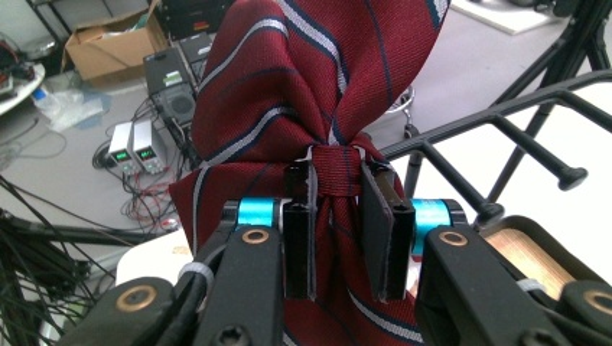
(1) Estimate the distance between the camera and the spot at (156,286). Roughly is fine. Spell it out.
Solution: Six centimetres
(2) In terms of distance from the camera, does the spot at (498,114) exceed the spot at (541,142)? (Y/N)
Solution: N
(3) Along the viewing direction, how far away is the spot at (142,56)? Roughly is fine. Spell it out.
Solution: One hundred ninety-four centimetres
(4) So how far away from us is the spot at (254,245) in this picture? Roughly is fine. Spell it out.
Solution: Seven centimetres
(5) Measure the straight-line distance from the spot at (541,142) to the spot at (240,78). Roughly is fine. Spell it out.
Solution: Forty-three centimetres
